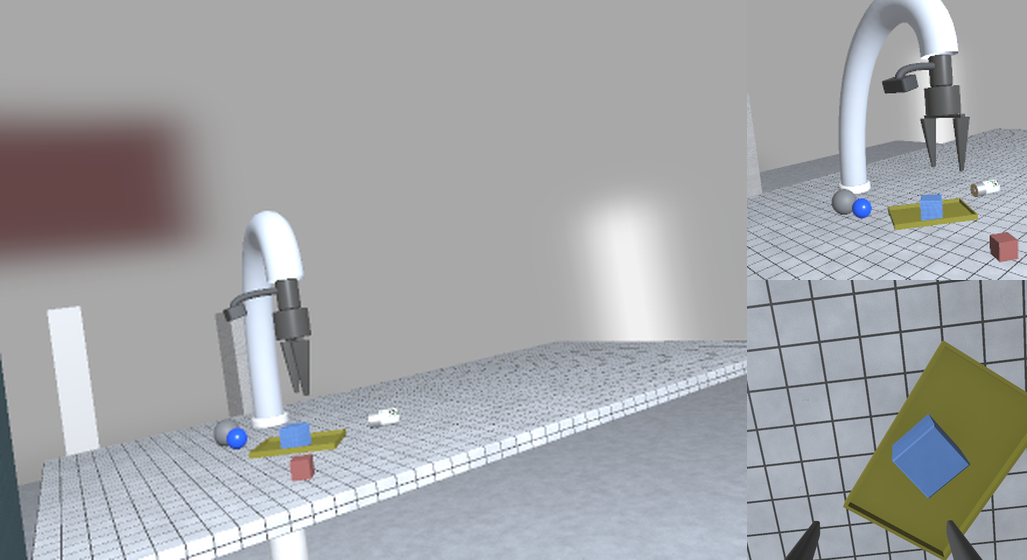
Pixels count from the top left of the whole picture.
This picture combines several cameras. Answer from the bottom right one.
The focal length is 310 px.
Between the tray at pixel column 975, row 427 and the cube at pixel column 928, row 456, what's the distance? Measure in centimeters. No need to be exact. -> 6 cm
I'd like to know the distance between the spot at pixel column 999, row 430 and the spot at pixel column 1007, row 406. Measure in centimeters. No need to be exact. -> 2 cm
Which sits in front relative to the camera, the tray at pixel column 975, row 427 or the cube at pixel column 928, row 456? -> the cube
